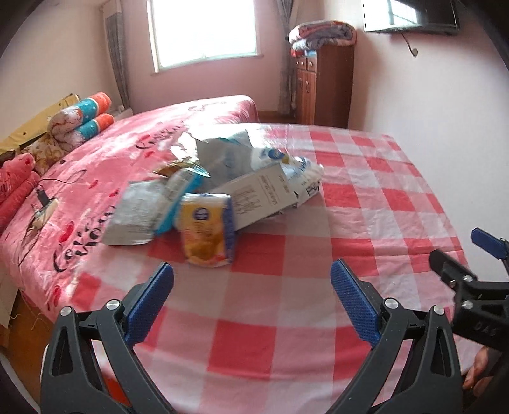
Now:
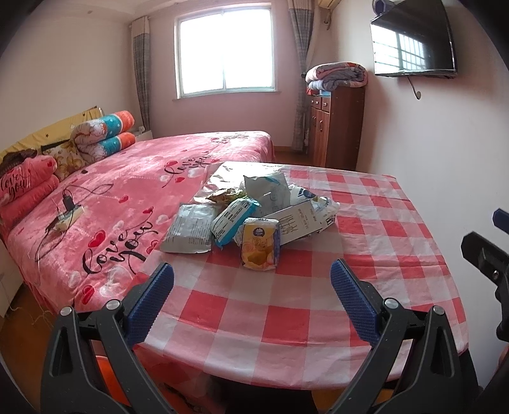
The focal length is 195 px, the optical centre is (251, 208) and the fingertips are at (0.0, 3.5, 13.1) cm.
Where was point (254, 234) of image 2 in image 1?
[195, 218]
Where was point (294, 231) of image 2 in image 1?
[256, 208]
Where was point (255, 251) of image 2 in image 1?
[198, 241]
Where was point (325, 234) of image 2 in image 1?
[306, 209]
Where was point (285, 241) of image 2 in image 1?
[243, 224]
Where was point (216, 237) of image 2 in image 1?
[154, 222]
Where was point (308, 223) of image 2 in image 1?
[276, 196]
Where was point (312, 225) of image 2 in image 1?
[283, 198]
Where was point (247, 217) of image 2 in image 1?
[186, 194]
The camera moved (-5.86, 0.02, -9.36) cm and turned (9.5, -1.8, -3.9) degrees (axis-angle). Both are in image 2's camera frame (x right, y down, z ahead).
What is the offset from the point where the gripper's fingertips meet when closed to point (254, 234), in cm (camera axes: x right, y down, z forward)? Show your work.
Same point in image 1: (195, 218)
Lens distortion: small
With the camera's turn undone = (195, 218) rotated by (-9.5, 1.8, 3.9) degrees = (199, 247)
Parallax in x = 199 - 254 = -55 px
Pixels from centre = 199 - 251 = -52 px
Depth = (focal length · move right - pixels from centre · move ahead) / parallax = (195 · (-5.86) - (-52) · (-9.36)) / (-55) = (-1142.7 - 486.72) / (-55) = -1629.42 / (-55) = 29.6 cm
Right of the camera ≈ 0.5 cm
Down from the camera ≈ 4.1 cm
From the fingertips = (right, down, depth) - fingertips = (0.5, 4.1, 29.6) - (0.0, 3.5, 13.1) = (0.5, 0.6, 16.5) cm
Between the fingers? no
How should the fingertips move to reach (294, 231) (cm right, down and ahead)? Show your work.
Same point in image 1: (256, 208)
Lens distortion: small
With the camera's turn undone = (256, 208) rotated by (-9.5, 1.8, 3.9) degrees = (261, 241)
Parallax in x = 261 - 294 = -33 px
Pixels from centre = 261 - 251 = 10 px
Depth = (focal length · move right - pixels from centre · move ahead) / parallax = (195 · (-5.86) - 10 · (-9.36)) / (-33) = (-1142.7 - (-93.6)) / (-33) = -1049.1 / (-33) = 31.8 cm
Right of the camera ≈ 7.2 cm
Down from the camera ≈ 3.8 cm
From the fingertips = (right, down, depth) - fingertips = (7.2, 3.8, 31.8) - (0.0, 3.5, 13.1) = (7.2, 0.3, 18.7) cm
Between the fingers? no
